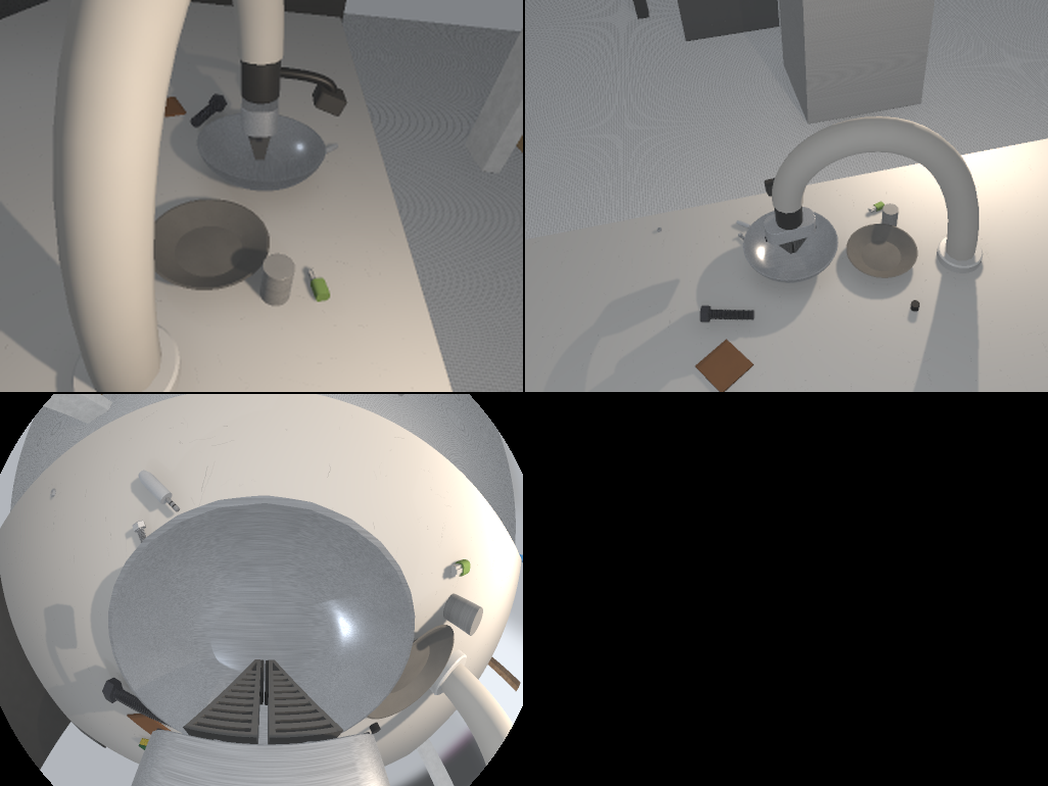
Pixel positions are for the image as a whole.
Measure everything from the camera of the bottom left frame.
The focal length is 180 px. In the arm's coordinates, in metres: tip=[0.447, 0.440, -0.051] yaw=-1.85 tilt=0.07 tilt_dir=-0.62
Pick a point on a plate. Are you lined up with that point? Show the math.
Plate: pixel (419, 671)
Where the gripper would land: (264, 647)
Error right in the picture ≈ 0.211 m
Error up in the picture ≈ -0.065 m
Picture right, in the arm's axes = (cos(yaw), sin(yaw)) = (cos(-1.85), sin(-1.85)) = (-0.276, -0.961)
Picture up, in the arm's axes = (-sin(yaw), cos(yaw)) = (0.961, -0.276)
Move = error right × picture right + error up × picture up = 0.211 × (-0.276, -0.961) + (-0.065) × (0.961, -0.276) = (-0.121, -0.185) m
Goal = tip + move = (0.447, 0.440) + (-0.121, -0.185) = (0.326, 0.255) m
Length of the move = √((-0.121)² + (-0.185)²) = 0.221 m
Lined up (within 0.02 m)? 0.221 ≥ 0.02, so no
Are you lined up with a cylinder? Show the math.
Cylinder: pixel (456, 614)
Where the gripper would land: (264, 647)
Error right in the picture ≈ 0.214 m
Error up in the picture ≈ 0.027 m
Picture right, in the arm's axes = (cos(yaw), sin(yaw)) = (cos(-1.85), sin(-1.85)) = (-0.276, -0.961)
Picture up, in the arm's axes = (-sin(yaw), cos(yaw)) = (0.961, -0.276)
Move = error right × picture right + error up × picture up = 0.214 × (-0.276, -0.961) + 0.027 × (0.961, -0.276) = (-0.033, -0.213) m
Goal = tip + move = (0.447, 0.440) + (-0.033, -0.213) = (0.414, 0.227) m
Length of the move = √((-0.033)² + (-0.213)²) = 0.216 m
Lined up (within 0.02 m)? 0.216 ≥ 0.02, so no
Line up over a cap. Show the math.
Cap: pixel (375, 728)
Where the gripper would land: (264, 647)
Error right in the picture ≈ 0.185 m
Error up in the picture ≈ -0.185 m
Picture right, in the arm's axes = (cos(yaw), sin(yaw)) = (cos(-1.85), sin(-1.85)) = (-0.276, -0.961)
Picture up, in the arm's axes = (-sin(yaw), cos(yaw)) = (0.961, -0.276)
Move = error right × picture right + error up × picture up = 0.185 × (-0.276, -0.961) + (-0.185) × (0.961, -0.276) = (-0.229, -0.127) m
Goal = tip + move = (0.447, 0.440) + (-0.229, -0.127) = (0.218, 0.313) m
Length of the move = √((-0.229)² + (-0.127)²) = 0.262 m
Lined up to begin with (within 0.02 m)? 0.262 ≥ 0.02, so no
